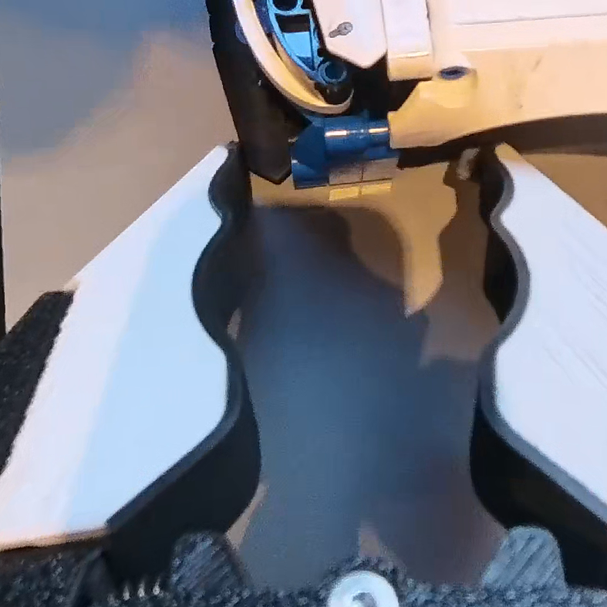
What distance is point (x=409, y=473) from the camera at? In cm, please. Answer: approx. 14.4cm
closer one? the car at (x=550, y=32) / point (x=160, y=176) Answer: the car at (x=550, y=32)
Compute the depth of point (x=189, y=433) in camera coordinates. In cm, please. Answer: approx. 7.5cm
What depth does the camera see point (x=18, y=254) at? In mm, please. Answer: approx. 153mm
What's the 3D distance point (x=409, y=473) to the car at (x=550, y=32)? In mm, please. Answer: approx. 97mm
